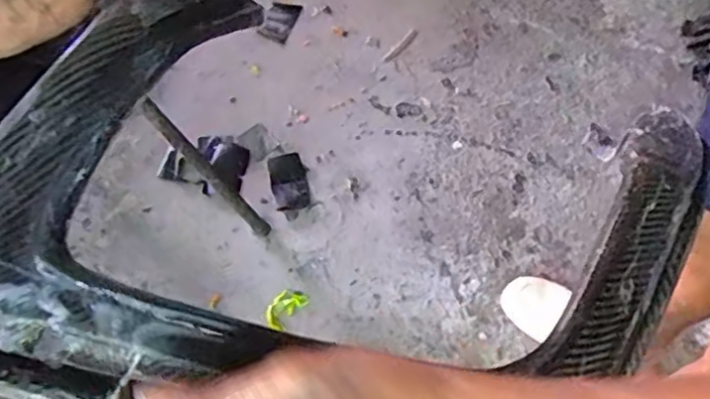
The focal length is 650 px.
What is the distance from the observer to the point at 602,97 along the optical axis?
4.540 ft

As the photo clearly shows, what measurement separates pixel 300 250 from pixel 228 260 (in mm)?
137

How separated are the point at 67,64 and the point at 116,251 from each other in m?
0.95

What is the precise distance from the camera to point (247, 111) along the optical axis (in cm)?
135.0

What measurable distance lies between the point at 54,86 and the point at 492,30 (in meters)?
1.24

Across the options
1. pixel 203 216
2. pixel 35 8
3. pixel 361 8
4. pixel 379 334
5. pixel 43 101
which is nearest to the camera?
pixel 43 101

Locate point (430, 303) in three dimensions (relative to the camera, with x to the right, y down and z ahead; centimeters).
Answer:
(13.9, 18.9, 119.4)

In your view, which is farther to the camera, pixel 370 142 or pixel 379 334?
pixel 370 142

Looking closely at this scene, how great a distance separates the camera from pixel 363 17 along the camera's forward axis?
57.40 inches

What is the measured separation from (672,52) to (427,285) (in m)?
0.78

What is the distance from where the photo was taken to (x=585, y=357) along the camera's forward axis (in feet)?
1.25

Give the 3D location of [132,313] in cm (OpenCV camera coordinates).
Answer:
(-11.2, 5.7, 32.9)

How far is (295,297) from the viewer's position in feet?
3.91

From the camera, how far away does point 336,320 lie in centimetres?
117.6

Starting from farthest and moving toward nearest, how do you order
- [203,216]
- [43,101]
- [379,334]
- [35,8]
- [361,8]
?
[361,8]
[203,216]
[379,334]
[35,8]
[43,101]

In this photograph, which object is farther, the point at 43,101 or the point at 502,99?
the point at 502,99

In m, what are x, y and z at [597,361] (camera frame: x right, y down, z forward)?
(0.141, 0.095, 0.382)

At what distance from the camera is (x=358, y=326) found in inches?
46.18

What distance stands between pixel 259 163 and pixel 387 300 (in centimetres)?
37.3

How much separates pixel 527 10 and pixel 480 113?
30.3 cm

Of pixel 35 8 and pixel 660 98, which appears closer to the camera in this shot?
pixel 35 8

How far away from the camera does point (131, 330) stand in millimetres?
329

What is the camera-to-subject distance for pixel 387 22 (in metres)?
1.45
